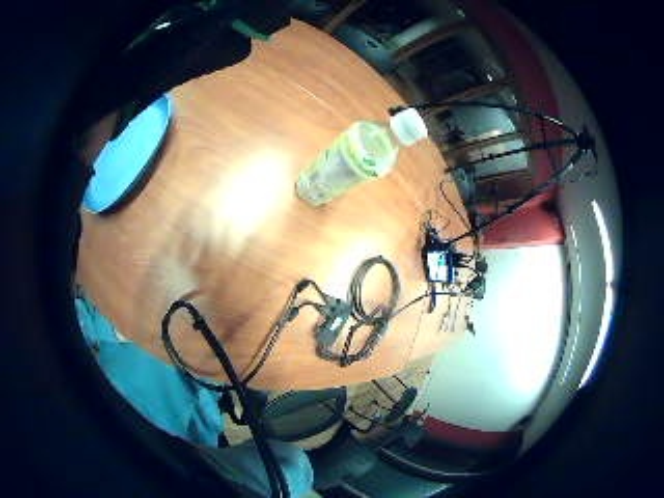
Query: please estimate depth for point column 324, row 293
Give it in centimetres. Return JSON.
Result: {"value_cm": 26.6}
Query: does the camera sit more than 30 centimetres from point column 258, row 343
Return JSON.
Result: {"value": false}
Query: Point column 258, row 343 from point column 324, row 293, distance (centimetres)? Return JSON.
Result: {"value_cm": 14.0}
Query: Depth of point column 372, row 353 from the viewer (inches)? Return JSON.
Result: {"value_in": 13.3}
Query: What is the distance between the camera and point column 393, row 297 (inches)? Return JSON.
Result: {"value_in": 14.9}
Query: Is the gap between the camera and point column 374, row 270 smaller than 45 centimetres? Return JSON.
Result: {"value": true}
